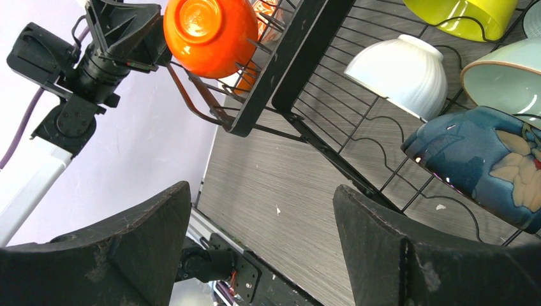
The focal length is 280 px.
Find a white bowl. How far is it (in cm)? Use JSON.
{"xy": [397, 67], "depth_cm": 27.7}
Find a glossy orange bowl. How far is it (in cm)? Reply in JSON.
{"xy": [209, 25], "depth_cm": 28.4}
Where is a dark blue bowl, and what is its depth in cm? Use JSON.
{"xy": [476, 146], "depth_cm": 20.5}
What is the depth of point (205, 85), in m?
0.34
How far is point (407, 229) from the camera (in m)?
0.08
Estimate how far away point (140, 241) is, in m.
0.09
